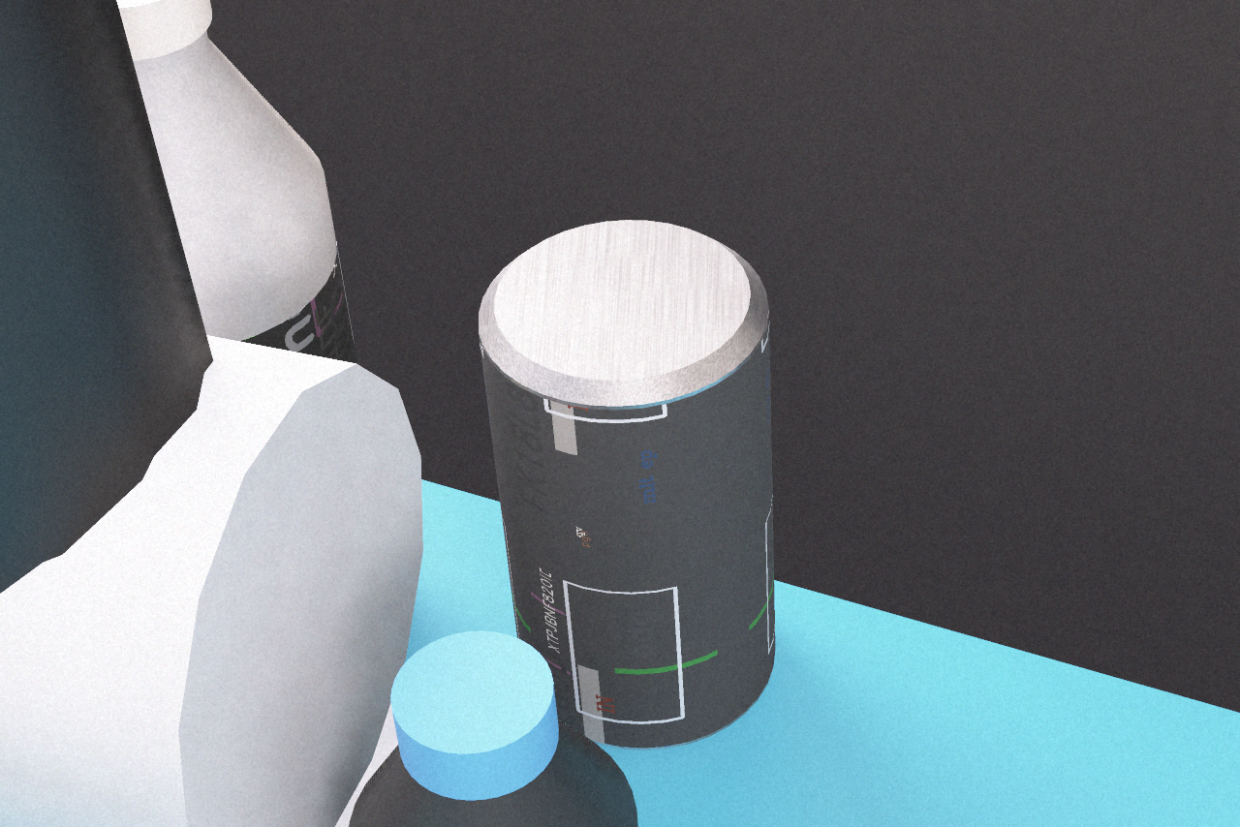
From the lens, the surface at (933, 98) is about 36 inches away.
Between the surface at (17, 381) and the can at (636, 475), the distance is 6 inches.
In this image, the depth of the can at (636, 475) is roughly 20 inches.
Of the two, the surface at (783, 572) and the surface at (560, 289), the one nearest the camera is the surface at (560, 289).
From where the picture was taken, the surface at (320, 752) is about 18 inches away.
